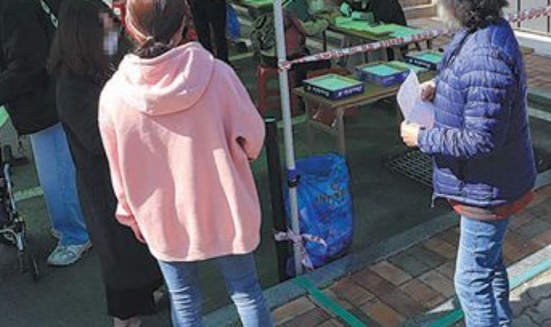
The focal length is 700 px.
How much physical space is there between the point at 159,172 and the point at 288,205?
4.70 ft

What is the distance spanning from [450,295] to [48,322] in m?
2.20

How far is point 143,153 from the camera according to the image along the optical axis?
262 centimetres

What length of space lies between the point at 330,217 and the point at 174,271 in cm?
140

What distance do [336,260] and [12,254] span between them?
2149 millimetres

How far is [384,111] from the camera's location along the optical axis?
6.92 metres

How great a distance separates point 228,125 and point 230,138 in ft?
0.16

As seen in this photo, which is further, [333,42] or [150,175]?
[333,42]

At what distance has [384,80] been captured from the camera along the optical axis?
17.6ft

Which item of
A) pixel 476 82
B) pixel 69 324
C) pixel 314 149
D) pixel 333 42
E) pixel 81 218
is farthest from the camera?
pixel 333 42

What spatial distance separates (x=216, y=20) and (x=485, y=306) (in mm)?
5593

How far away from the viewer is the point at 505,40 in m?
2.45

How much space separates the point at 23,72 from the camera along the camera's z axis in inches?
160

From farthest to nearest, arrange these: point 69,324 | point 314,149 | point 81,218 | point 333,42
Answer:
point 333,42 > point 314,149 > point 81,218 > point 69,324

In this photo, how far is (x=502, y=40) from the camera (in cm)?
245

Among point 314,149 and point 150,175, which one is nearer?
point 150,175

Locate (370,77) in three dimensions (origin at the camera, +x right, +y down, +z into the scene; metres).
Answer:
(0.74, -0.67, 5.47)

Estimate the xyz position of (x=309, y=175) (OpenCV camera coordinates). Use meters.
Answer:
(0.20, 0.07, 4.09)

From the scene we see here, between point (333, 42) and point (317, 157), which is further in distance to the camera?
point (333, 42)

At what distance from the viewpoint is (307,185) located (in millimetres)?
3969

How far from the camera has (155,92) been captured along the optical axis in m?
2.49

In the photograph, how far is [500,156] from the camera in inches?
102

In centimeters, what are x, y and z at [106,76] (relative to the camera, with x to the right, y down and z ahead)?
(-78, -41, 334)
